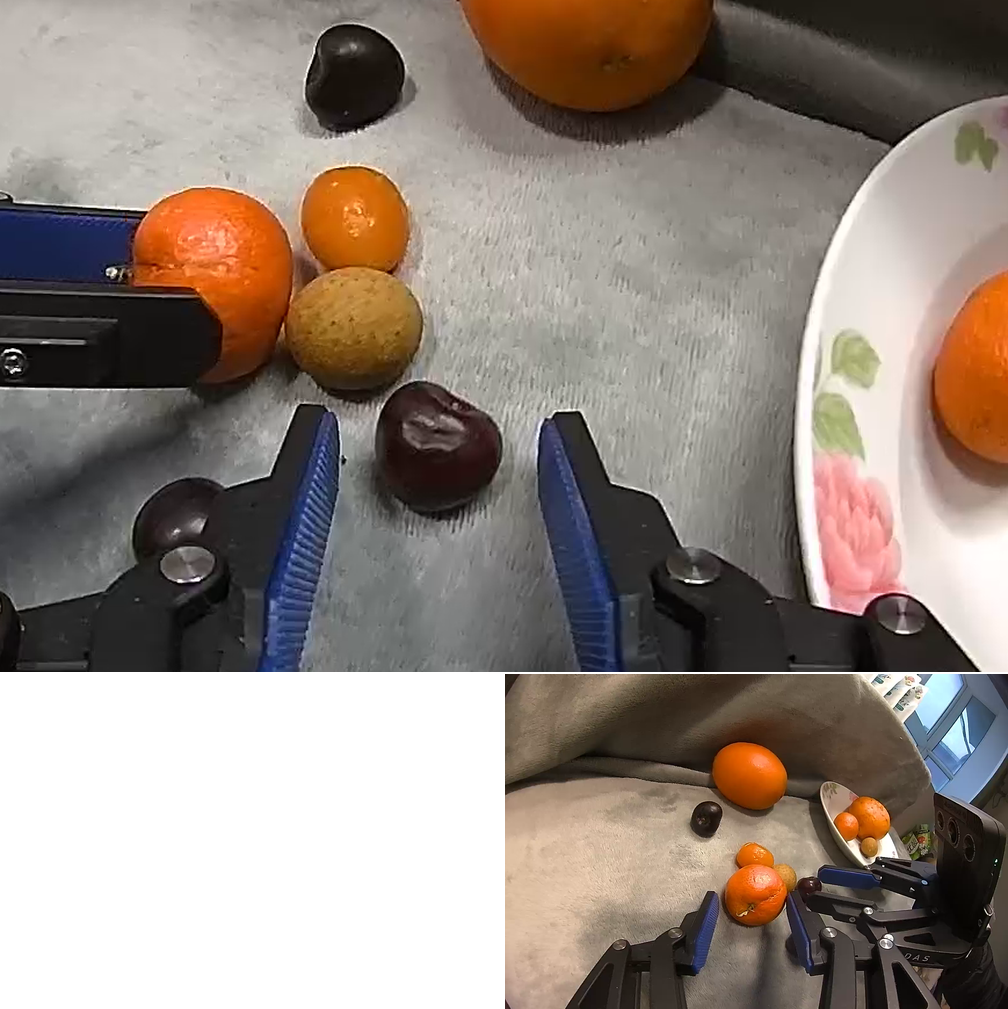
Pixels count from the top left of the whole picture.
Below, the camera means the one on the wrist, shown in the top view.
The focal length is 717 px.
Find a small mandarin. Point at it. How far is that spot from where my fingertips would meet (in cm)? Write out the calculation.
Where the fingertips would meet: pixel (436, 447), depth ≈ 12.9 cm
Small mandarin: pixel (357, 220), depth ≈ 15.2 cm
Forward = object depth - fingertip depth = 15.2 - 12.9 = 2.3 cm
Right of the fingertips ≈ -1.7 cm
Down from the fingertips ≈ -4.3 cm
Distance = √(forward² + right² + down²) = √(2.3² + (-1.7)² + (-4.3)²) = 5.2 cm
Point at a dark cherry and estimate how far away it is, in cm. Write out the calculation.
Position in the image: (437, 445)
Opposite edges: (378, 420), (488, 485)
Size in the image = √((488 - 378)² + (485 - 420)²) = 128 px
True size ≈ 2.3 cm
Depth = focal length × true size / size in the image = 717 × 2.3 / 128 = 12.9 cm
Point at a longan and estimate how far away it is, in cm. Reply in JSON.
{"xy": [352, 326], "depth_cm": 13.6}
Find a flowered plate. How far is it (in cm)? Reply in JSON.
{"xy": [1005, 167], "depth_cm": 12.2}
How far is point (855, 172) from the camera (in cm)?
15.6
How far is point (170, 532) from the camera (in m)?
0.116
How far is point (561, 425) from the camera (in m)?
0.112
